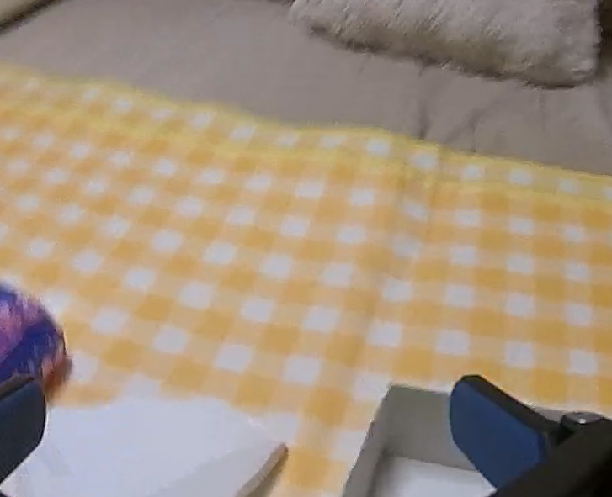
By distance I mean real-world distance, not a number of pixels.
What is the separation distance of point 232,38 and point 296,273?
0.39 metres

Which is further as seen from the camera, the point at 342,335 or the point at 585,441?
the point at 342,335

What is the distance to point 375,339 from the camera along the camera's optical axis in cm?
35.2

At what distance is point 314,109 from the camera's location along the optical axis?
55.8cm

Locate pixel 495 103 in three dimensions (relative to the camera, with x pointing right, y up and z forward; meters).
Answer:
(0.182, 0.136, 0.570)

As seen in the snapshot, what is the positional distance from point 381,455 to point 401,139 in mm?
292

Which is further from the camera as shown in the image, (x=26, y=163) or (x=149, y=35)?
(x=149, y=35)

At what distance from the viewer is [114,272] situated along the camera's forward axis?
1.267 ft

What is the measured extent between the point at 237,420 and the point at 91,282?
0.461 feet

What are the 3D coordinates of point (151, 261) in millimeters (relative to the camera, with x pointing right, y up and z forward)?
(-100, -8, 398)

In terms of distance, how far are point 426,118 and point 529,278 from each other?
0.696ft

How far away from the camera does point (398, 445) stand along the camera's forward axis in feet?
0.92

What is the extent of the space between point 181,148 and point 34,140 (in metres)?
0.13

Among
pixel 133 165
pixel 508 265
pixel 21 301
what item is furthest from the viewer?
pixel 133 165

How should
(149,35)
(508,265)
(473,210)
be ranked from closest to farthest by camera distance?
(508,265) < (473,210) < (149,35)

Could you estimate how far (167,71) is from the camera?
60.9 cm

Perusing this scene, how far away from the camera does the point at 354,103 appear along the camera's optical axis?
570 mm

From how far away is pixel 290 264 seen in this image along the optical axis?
39.8 centimetres

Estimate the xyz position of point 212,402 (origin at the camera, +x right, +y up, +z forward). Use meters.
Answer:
(-0.048, -0.080, 0.317)

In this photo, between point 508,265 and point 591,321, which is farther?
point 508,265

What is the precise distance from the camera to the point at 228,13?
2.448 feet

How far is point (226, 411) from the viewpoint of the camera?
30.9 cm

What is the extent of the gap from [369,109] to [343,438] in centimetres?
33.9
